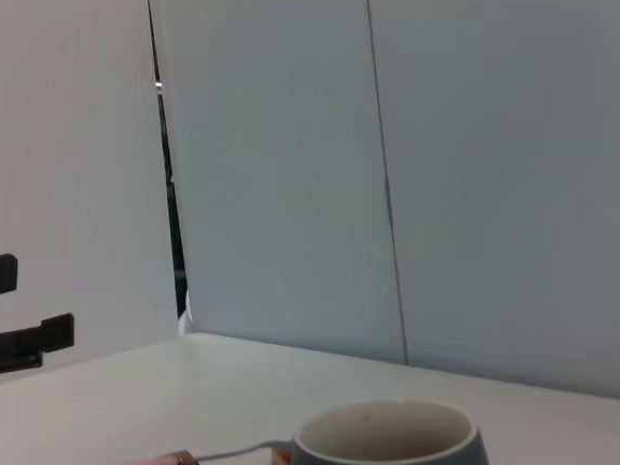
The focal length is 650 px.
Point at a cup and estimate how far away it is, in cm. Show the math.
Position in the image: (374, 432)
Edge pixels: (299, 431), (479, 431)
Apparent size = 479 − 299 = 180 px
True size ≈ 7.9 cm
Distance from the camera = focal length × true size / apparent size = 650 × 7.9 / 180 = 28.5 cm
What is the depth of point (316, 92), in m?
0.772
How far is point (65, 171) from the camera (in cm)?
88.4
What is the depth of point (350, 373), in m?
0.699
